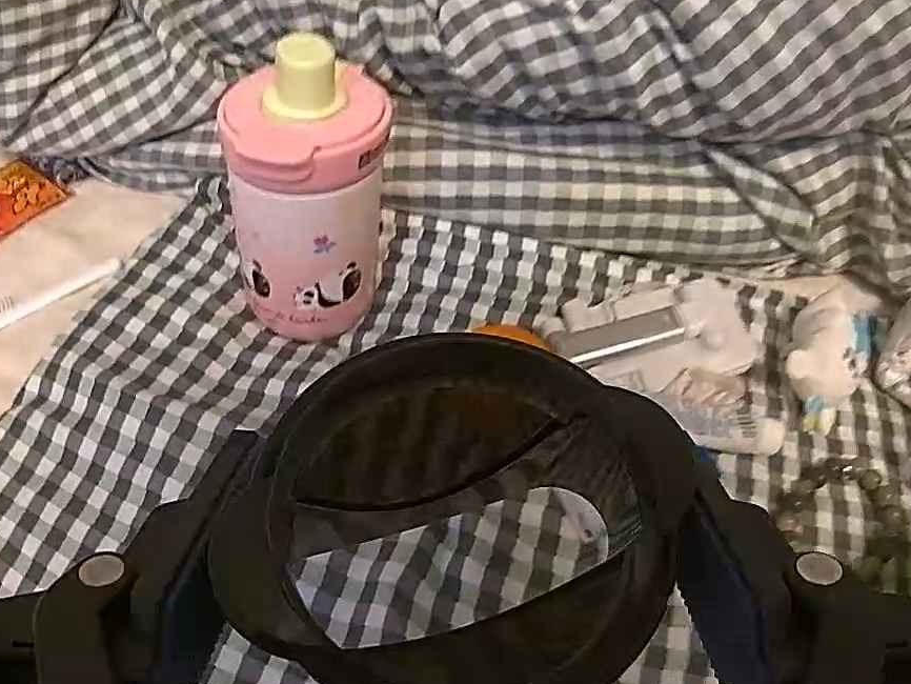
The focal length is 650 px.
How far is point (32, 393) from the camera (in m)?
0.30
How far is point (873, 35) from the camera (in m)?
0.28
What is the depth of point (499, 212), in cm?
39.8
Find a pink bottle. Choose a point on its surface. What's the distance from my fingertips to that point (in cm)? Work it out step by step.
Where the fingertips would meet: at (456, 442), depth: about 13.1 cm
Pink bottle: at (303, 129), depth: about 27.8 cm
Ahead = object depth - fingertip depth = 27.8 - 13.1 = 14.7 cm
Right of the fingertips: about -6.8 cm
Down from the fingertips: about -9.8 cm
Total distance = sqrt(ahead^2 + right^2 + down^2) = sqrt(14.7^2 + (-6.8)^2 + (-9.8)^2) = 18.9 cm
